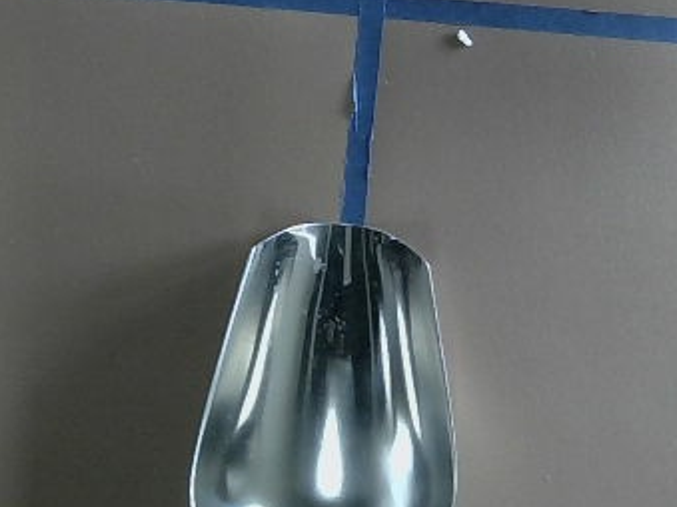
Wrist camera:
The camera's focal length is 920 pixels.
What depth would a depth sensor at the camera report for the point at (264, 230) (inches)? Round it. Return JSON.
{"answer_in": 15}

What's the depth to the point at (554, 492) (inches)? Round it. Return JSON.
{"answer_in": 15}

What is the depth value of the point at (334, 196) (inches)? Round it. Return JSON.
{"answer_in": 15}

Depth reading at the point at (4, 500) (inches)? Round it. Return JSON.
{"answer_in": 15}

